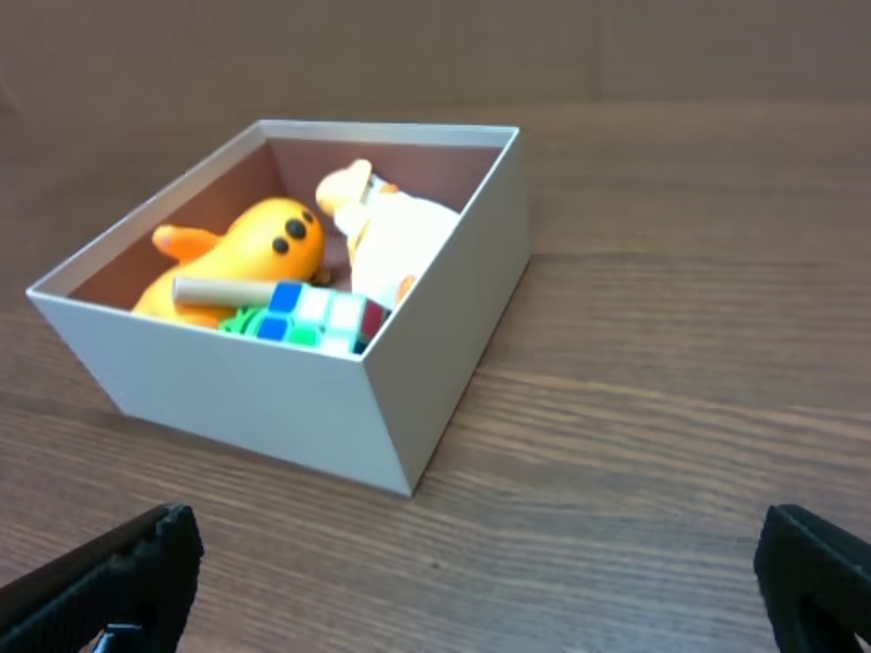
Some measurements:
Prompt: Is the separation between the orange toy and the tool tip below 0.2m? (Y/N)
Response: N

